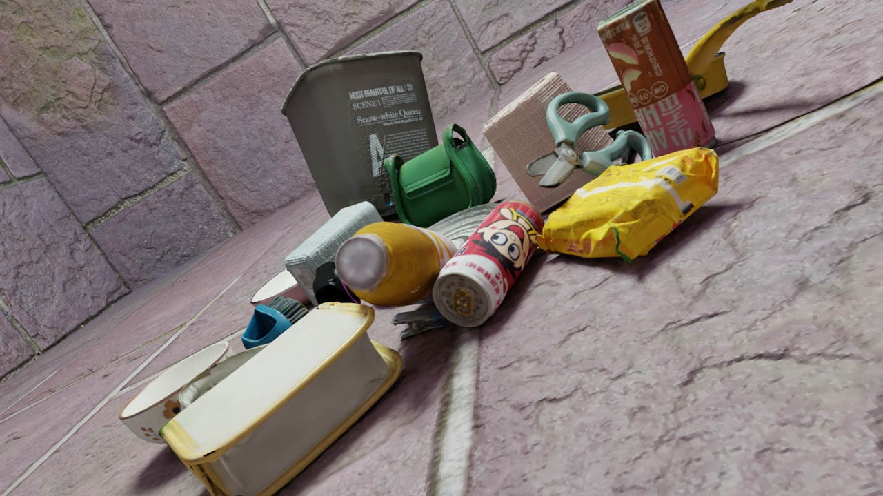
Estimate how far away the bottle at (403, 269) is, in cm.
51.9
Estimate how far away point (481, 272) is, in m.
0.505
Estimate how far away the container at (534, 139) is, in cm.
67.0
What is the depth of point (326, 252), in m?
0.747
